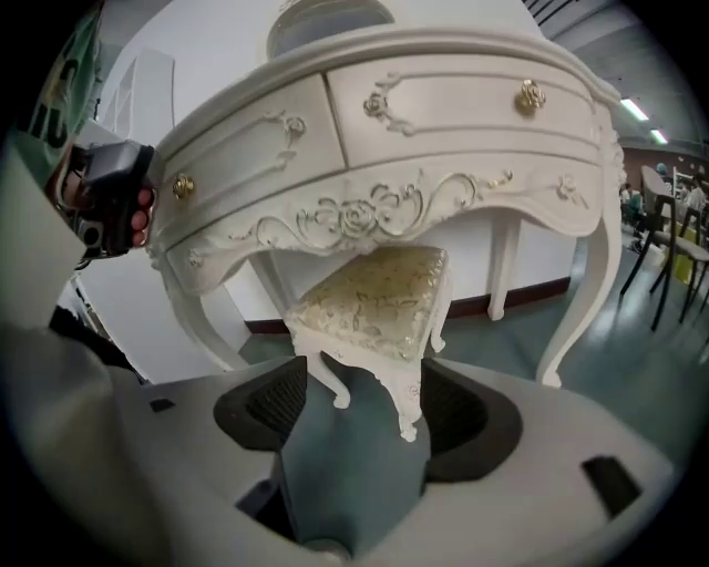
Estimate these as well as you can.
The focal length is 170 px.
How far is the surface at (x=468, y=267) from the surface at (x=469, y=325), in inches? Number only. 10.6
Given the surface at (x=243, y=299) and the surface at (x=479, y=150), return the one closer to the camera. surface at (x=479, y=150)
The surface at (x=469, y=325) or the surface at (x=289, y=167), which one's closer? surface at (x=289, y=167)
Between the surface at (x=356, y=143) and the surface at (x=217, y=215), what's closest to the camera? surface at (x=356, y=143)
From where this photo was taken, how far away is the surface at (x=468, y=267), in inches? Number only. 25.1
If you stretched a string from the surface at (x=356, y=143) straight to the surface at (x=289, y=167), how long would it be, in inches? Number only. 3.0
